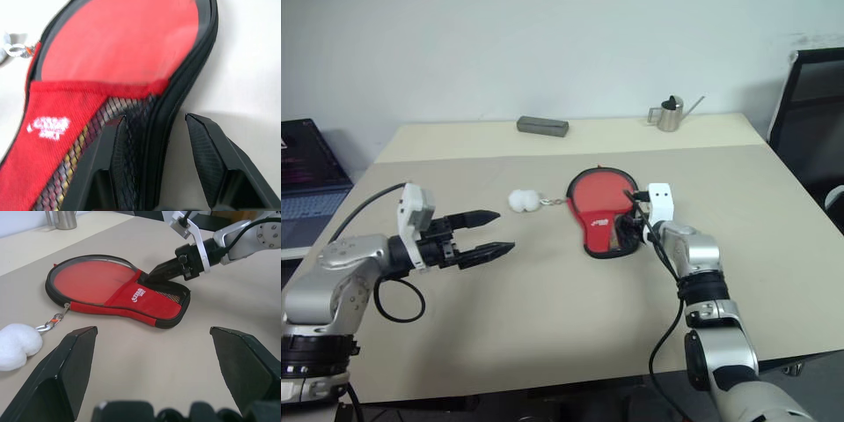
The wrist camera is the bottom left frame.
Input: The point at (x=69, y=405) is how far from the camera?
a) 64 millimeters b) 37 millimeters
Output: a) 64 millimeters
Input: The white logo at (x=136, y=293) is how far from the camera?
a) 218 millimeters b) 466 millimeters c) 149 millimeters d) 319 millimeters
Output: d) 319 millimeters
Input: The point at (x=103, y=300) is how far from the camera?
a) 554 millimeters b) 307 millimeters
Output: b) 307 millimeters
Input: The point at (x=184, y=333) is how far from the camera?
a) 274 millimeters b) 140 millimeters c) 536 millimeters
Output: a) 274 millimeters
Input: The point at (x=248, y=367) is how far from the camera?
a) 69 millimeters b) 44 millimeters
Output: a) 69 millimeters
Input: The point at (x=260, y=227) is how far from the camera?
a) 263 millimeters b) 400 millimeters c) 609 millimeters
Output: a) 263 millimeters
